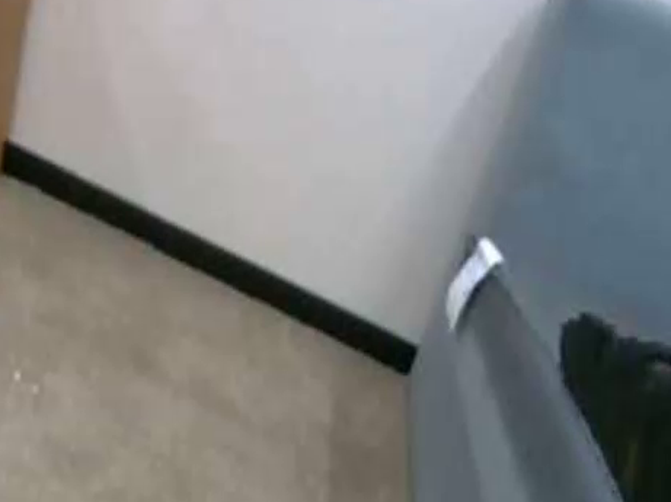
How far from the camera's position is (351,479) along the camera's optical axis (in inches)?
40.00

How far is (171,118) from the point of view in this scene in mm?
1266

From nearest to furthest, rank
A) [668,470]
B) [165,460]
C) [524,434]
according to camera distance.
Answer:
[668,470] < [524,434] < [165,460]

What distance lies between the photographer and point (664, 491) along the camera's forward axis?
0.109 metres

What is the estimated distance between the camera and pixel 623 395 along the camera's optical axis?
0.118 metres

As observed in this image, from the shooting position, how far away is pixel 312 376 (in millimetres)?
1196

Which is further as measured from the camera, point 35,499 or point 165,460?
point 165,460

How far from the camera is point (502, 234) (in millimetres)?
1144

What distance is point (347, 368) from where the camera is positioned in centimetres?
128.0

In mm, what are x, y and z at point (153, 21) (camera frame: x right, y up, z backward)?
(-318, 299, -1229)

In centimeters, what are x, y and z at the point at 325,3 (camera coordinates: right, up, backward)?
(-2.3, 30.6, -122.5)

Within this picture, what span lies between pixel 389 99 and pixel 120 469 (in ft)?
2.250

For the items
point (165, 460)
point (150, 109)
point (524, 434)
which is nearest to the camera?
point (524, 434)

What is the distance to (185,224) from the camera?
1.307m

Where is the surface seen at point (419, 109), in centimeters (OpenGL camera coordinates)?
(13.6, 17.6, -126.4)

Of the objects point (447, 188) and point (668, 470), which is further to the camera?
point (447, 188)

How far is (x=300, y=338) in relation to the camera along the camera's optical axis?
128.8 centimetres

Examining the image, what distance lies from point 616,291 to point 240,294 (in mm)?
617

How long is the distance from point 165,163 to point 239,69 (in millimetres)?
187

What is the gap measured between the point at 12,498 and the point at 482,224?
2.573 feet

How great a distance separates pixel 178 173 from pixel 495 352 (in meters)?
0.682

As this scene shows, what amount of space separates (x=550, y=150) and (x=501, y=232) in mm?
111
